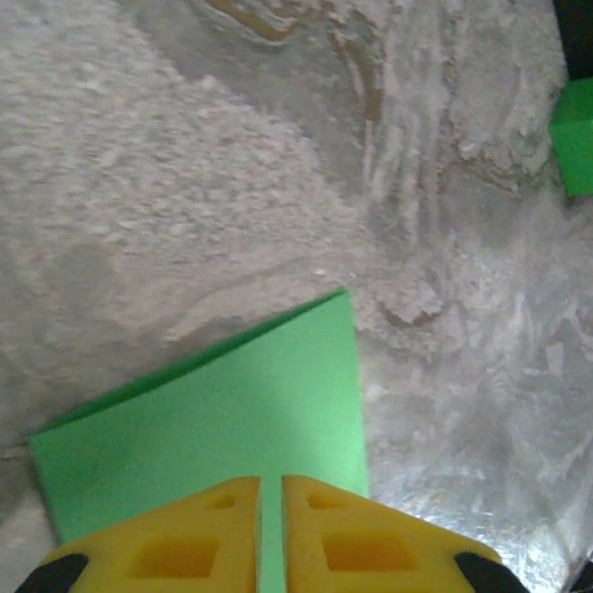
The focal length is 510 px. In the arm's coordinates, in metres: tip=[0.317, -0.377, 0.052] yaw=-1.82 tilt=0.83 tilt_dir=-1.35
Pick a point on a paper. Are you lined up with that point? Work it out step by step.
Paper: pixel (217, 418)
Where the gripper would land, going straight down: (171, 455)
Offset right in the image ≈ 0.013 m
Offset up in the image ≈ 0.006 m
Image right, in the arm's axes = (cos(yaw), sin(yaw)) = (cos(-1.82), sin(-1.82)) = (-0.247, -0.969)
Image up, in the arm's axes = (-sin(yaw), cos(yaw)) = (0.969, -0.247)
Move = offset right * image right + offset up * image up = 0.013 * (-0.247, -0.969) + 0.006 * (0.969, -0.247) = (0.003, -0.014) m
New position = tip + move = (0.317, -0.377) + (0.003, -0.014) = (0.320, -0.391) m
Length of the move = sqrt(0.003^2 + (-0.014)^2) = 0.014 m
Lined up (within 0.02 m)? 0.014 < 0.02, so yes
